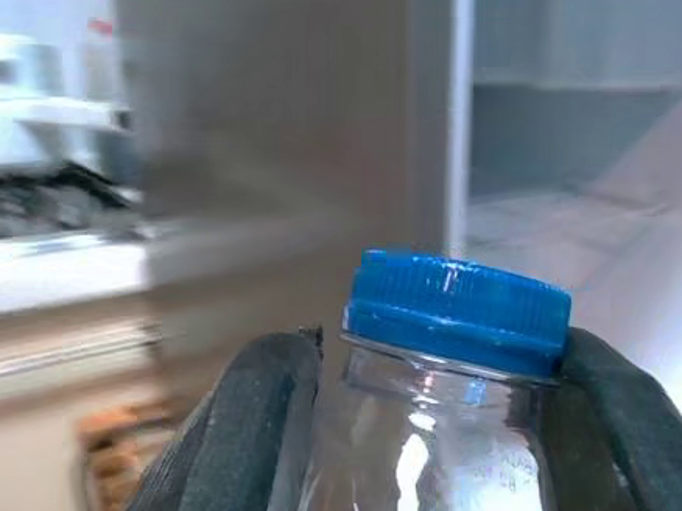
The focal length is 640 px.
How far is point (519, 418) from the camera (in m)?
0.089
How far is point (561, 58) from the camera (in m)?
0.435
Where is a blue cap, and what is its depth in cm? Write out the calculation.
Pixel: (455, 309)
Edge pixels: (352, 285), (566, 337)
Span in pixels = √((566 - 352)² + (337 - 285)²) = 220 px
True span ≈ 3.0 cm
Distance from the camera = focal length × true span / span in pixels = 640 × 3.0 / 220 = 8.7 cm
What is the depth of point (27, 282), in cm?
64.0
